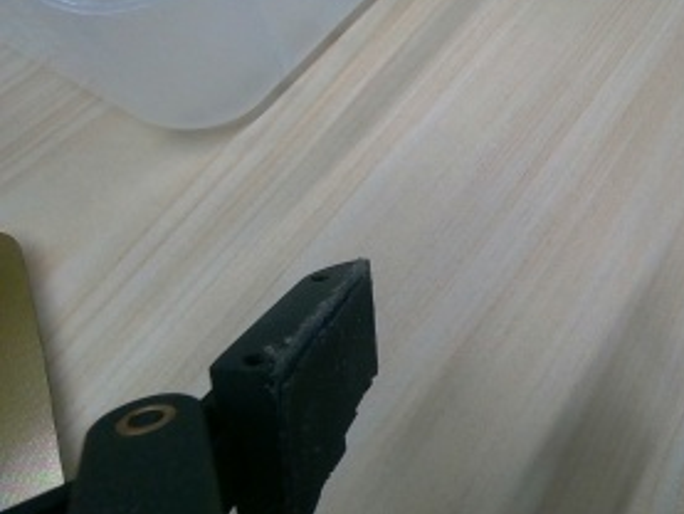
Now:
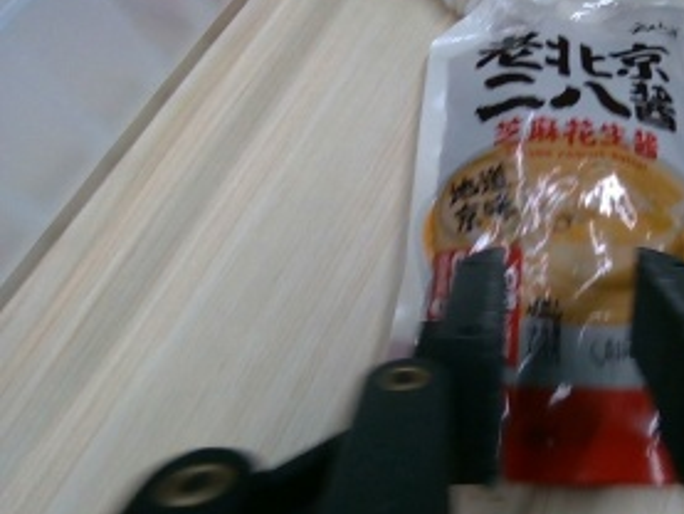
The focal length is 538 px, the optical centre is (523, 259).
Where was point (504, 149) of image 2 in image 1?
moved
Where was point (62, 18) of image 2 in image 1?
out of view
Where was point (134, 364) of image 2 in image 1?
[391, 139]
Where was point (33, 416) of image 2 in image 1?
[314, 161]
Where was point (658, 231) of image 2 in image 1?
moved
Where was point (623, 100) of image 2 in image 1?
moved
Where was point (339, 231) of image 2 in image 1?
[558, 73]
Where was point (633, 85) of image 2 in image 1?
moved
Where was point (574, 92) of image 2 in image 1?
moved
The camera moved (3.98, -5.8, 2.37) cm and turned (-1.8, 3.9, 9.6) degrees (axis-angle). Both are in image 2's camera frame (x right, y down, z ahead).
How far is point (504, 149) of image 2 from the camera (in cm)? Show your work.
Match in image 1: it moved, so can't triangulate
Estimated depth ≈ 14.1 cm
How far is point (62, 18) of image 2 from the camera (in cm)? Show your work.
Match in image 1: out of view, so can't triangulate
Estimated depth ≈ 11.8 cm
